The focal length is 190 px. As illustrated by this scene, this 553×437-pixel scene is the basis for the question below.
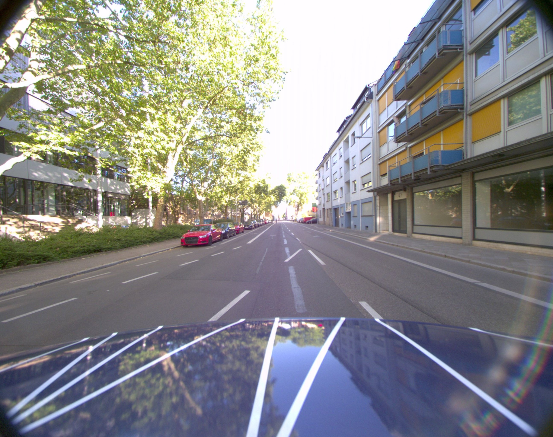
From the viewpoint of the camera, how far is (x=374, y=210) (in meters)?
17.2

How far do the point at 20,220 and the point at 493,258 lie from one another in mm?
25359

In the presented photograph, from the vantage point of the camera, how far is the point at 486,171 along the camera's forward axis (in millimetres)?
8143

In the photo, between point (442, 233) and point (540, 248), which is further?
point (442, 233)

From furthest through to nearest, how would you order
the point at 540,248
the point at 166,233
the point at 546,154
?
the point at 166,233 → the point at 540,248 → the point at 546,154

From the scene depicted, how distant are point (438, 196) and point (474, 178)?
14.4ft

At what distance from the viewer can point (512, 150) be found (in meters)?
6.37

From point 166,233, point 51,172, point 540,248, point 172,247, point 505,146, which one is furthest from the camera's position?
point 51,172

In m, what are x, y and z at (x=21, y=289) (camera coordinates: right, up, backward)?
(-6.89, -1.85, -5.23)

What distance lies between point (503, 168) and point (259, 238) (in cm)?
1448

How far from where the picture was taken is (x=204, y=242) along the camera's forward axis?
12.0 meters

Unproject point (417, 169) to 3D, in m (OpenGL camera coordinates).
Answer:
(7.36, 2.67, -10.22)

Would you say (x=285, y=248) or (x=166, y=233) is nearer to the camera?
(x=285, y=248)

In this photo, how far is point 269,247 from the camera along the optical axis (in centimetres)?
1148

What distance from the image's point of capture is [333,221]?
106 feet

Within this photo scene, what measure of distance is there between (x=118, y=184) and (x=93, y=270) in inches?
971

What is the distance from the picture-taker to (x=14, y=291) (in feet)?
16.7

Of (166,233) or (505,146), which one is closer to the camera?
(505,146)

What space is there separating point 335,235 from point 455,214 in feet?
29.8

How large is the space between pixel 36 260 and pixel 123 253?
347cm

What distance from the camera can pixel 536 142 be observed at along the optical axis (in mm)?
5838

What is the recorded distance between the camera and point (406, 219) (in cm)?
1351

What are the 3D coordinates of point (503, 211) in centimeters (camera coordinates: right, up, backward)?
(1481, 60, -1273)
